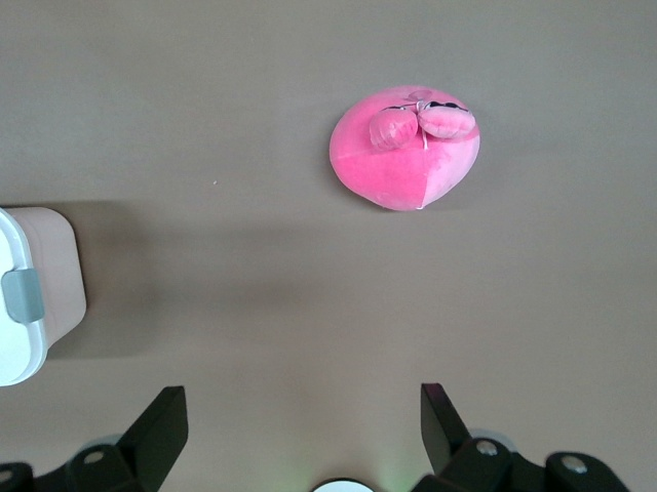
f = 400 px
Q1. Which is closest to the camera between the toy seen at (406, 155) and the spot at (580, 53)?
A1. toy seen at (406, 155)

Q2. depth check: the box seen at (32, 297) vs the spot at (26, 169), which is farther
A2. spot at (26, 169)

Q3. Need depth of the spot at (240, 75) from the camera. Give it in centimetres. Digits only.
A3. 56.2

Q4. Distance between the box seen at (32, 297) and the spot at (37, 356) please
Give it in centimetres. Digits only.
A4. 7.8

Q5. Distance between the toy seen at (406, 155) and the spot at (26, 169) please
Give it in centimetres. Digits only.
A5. 56.4

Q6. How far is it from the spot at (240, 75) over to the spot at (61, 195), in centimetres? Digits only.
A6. 33.1

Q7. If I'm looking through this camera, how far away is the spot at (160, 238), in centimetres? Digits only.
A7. 61.4

